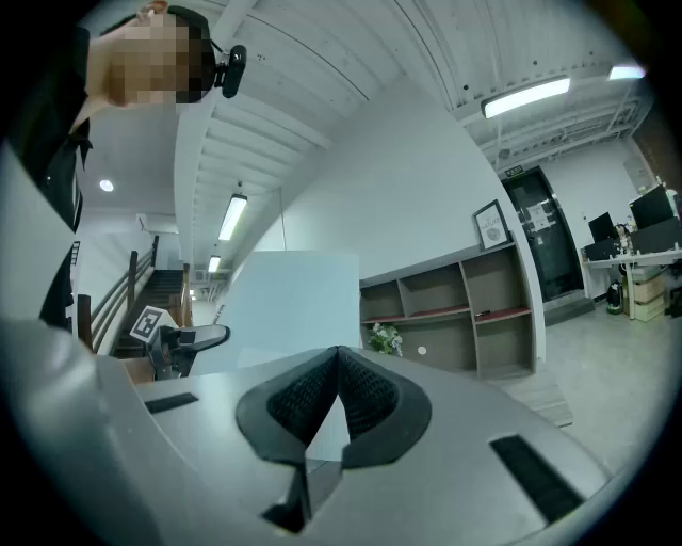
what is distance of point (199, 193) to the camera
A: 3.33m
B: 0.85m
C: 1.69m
C
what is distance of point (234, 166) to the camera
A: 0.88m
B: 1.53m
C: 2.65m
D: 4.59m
B
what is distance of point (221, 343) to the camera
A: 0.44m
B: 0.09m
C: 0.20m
C
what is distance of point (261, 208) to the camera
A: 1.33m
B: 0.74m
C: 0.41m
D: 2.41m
D
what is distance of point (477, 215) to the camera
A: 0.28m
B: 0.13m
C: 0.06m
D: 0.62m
D
